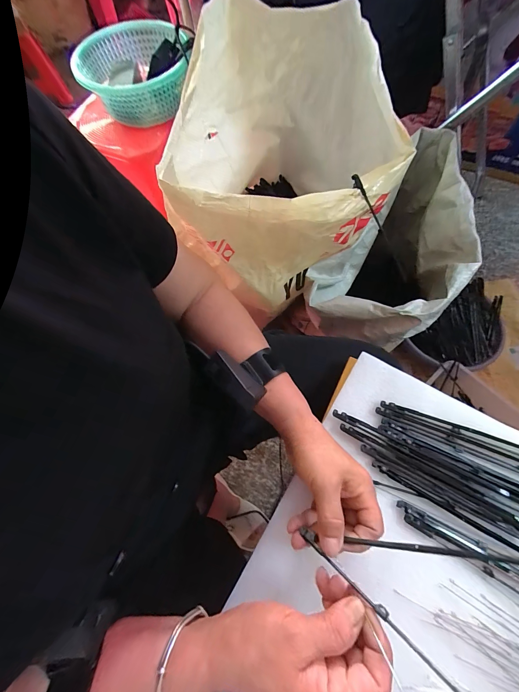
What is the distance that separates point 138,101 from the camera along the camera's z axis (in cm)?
59.3

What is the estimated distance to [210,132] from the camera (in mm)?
497

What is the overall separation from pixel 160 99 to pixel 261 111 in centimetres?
22.7

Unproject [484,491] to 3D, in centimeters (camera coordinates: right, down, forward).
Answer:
(24.0, 15.5, 30.9)

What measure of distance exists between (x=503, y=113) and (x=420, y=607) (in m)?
1.372

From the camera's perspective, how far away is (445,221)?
1.773ft

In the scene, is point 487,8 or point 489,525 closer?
point 489,525

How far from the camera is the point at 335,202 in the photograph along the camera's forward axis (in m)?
0.355

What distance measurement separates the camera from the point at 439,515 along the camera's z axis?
0.306m

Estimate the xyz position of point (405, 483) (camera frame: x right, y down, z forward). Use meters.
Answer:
(0.160, 0.150, 0.316)

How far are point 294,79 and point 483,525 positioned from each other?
2.356ft

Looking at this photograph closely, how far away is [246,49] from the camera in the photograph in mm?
447

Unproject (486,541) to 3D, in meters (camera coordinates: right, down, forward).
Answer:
(0.229, 0.198, 0.293)

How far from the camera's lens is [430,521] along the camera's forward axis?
0.304 m

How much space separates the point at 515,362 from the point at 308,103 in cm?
89.2

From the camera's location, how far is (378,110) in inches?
17.22

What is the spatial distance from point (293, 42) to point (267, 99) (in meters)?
0.087

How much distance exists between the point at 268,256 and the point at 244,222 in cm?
10.1

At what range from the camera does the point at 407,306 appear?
1.542 ft

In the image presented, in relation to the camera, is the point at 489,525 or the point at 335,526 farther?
the point at 489,525

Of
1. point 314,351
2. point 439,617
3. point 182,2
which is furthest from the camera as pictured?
point 182,2

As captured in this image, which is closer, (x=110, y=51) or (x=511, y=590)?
(x=511, y=590)

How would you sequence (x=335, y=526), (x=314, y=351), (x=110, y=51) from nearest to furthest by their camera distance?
(x=335, y=526) → (x=314, y=351) → (x=110, y=51)
